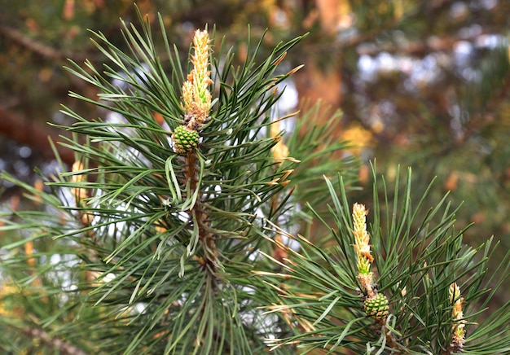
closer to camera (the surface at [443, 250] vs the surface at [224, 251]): the surface at [443, 250]
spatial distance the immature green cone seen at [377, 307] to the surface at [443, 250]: 4.1 centimeters
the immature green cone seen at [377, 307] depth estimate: 36.3 centimeters
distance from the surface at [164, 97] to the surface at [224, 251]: 10.1 centimeters
